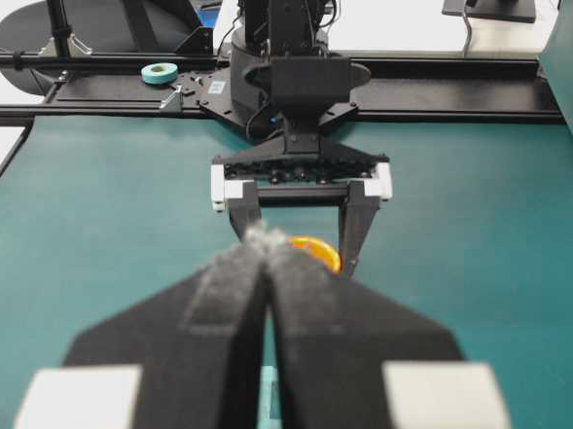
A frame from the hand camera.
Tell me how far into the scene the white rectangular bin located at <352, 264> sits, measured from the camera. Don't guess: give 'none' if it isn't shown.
none
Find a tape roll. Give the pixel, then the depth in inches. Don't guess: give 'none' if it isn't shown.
<160, 72>, 37.6 in
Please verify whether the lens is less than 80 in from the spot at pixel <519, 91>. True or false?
true
